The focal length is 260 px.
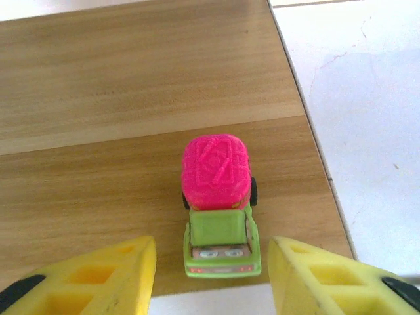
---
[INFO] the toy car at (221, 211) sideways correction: 0.3 cm right
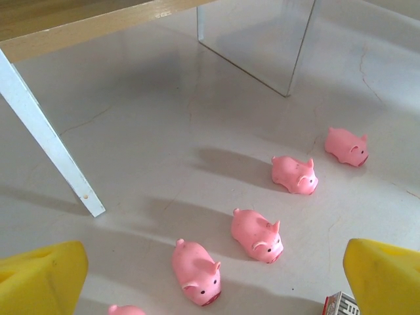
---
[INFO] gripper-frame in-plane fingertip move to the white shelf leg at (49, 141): 10.8 cm left, 0.9 cm up
